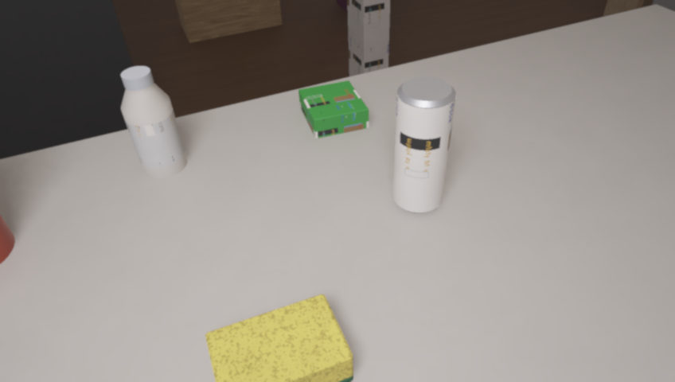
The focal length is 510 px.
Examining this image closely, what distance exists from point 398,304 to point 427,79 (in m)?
0.208

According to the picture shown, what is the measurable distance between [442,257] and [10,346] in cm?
38.5

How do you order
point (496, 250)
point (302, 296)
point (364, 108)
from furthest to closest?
point (364, 108)
point (496, 250)
point (302, 296)

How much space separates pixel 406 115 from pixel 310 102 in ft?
0.737

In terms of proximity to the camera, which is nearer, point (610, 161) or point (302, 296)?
point (302, 296)

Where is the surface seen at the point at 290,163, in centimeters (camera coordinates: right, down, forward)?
(-5.6, -3.3, 60.7)

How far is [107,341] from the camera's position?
1.404 ft

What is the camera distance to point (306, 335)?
38.5 centimetres

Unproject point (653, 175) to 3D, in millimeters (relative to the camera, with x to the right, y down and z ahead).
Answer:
(351, -17, 565)

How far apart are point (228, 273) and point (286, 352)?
131mm

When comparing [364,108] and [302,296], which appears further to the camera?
[364,108]

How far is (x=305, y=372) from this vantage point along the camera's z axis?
362 millimetres

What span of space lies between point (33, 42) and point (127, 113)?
143.4 centimetres

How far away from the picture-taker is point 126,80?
0.526m

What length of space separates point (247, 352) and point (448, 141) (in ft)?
0.859

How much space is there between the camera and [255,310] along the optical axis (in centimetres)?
44.6

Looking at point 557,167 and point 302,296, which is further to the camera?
point 557,167

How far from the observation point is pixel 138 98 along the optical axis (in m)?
0.535

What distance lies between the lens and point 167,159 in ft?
1.908

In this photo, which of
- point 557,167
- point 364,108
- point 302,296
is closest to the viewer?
point 302,296

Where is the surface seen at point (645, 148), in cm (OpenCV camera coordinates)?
(36.4, -5.0, 60.3)

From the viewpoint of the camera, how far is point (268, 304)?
1.479 ft

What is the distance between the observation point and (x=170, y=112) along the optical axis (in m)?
0.563
